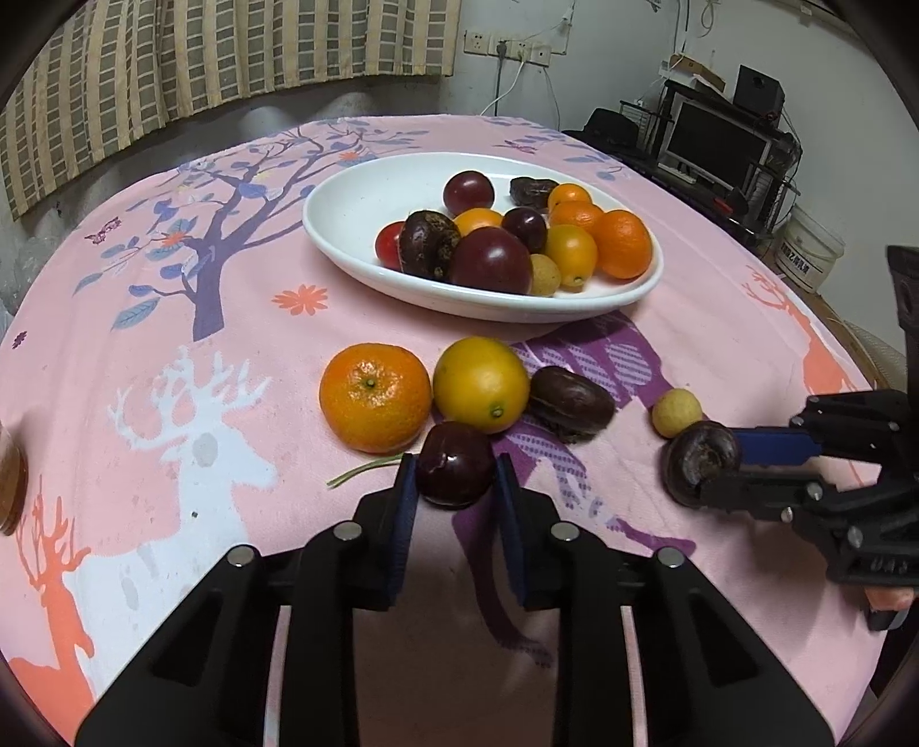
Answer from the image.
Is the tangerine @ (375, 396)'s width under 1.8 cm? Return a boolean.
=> False
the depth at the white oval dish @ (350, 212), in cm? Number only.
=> 24
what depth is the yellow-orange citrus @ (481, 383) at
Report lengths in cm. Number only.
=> 12
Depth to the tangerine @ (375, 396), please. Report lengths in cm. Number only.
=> 12
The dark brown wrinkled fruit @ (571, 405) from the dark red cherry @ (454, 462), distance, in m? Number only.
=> 0.05
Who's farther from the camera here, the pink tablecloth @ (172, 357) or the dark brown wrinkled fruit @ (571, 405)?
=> pink tablecloth
